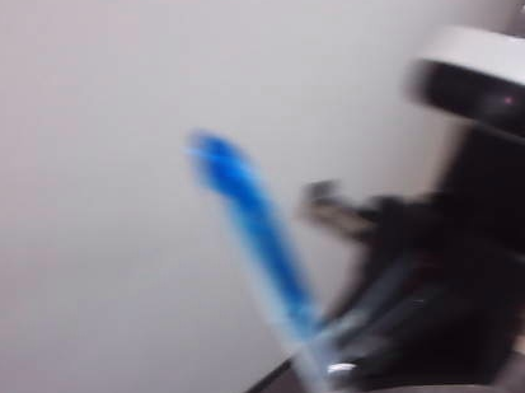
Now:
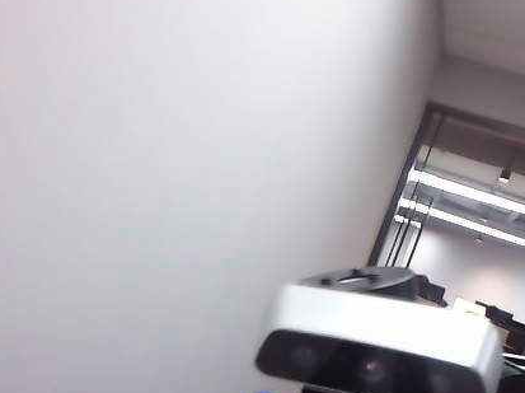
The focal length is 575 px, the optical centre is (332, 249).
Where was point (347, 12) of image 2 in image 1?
out of view
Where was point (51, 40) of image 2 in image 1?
out of view
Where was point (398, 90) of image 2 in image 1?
out of view
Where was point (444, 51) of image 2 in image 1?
out of view
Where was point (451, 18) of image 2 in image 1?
out of view
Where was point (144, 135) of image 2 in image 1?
out of view
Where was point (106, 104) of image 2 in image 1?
out of view
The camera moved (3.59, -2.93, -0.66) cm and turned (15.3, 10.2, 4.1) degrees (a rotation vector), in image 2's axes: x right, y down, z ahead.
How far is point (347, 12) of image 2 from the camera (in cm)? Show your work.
In image 1: out of view, so can't triangulate
Depth by eye ≈ 120.1 cm
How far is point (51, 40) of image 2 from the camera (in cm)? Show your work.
In image 1: out of view, so can't triangulate
Depth by eye ≈ 59.0 cm
